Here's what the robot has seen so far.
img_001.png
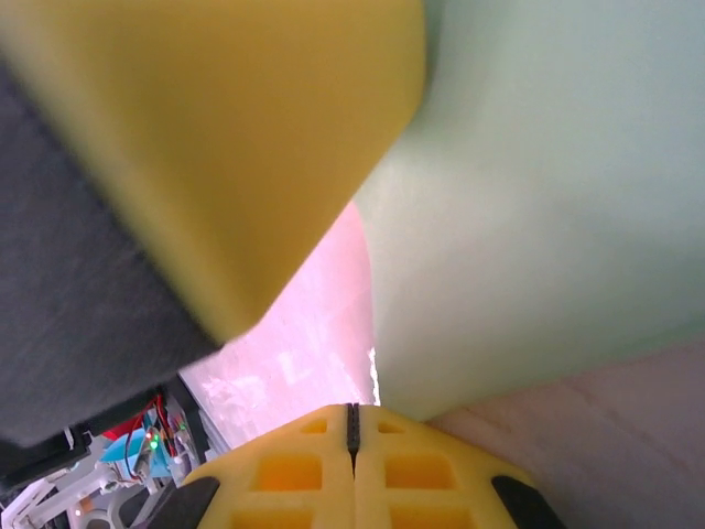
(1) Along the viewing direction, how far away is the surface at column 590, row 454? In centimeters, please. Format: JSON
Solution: {"value_cm": 5.5}
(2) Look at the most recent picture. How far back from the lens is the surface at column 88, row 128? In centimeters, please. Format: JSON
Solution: {"value_cm": 2.5}
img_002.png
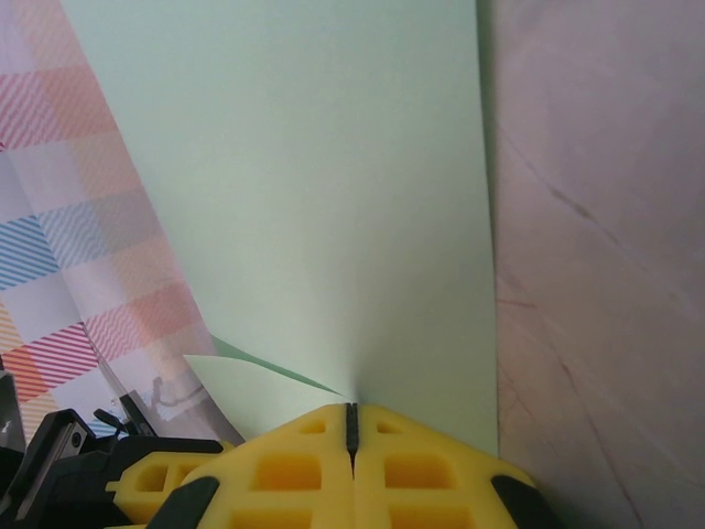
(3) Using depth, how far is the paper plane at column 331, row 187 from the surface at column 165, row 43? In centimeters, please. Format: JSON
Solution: {"value_cm": 6.1}
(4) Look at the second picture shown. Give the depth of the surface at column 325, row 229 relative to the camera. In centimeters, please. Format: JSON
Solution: {"value_cm": 8.0}
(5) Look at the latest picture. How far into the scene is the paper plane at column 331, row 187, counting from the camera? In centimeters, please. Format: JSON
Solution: {"value_cm": 7.4}
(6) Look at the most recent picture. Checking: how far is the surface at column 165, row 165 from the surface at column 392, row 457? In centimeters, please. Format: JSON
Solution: {"value_cm": 10.8}
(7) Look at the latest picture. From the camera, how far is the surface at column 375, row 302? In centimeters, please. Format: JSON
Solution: {"value_cm": 7.7}
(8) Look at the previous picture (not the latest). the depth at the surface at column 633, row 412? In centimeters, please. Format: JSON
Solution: {"value_cm": 4.8}
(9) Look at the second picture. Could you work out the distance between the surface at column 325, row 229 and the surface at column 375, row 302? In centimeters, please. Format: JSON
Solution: {"value_cm": 1.6}
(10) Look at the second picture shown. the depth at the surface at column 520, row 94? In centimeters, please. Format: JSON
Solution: {"value_cm": 4.4}
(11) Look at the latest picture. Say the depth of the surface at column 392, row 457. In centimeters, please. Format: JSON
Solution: {"value_cm": 6.8}
